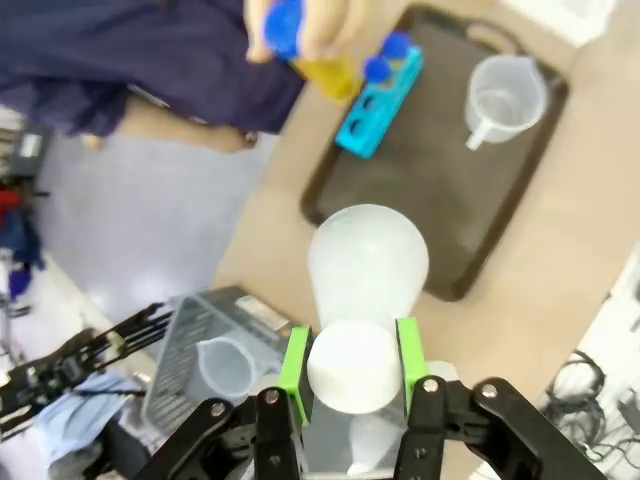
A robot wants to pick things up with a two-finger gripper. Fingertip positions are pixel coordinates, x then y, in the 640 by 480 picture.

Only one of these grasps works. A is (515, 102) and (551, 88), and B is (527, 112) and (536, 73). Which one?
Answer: A

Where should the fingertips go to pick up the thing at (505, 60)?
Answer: [[514, 119], [530, 137]]

